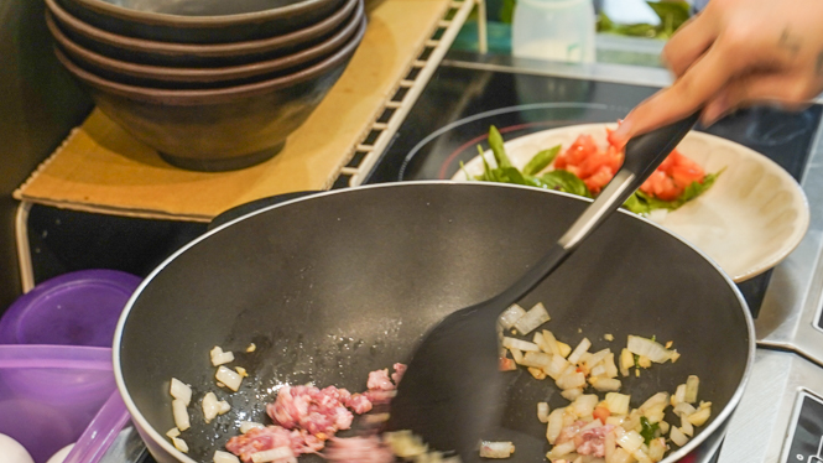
The maximum extent of the white plate is roughly 198 mm.
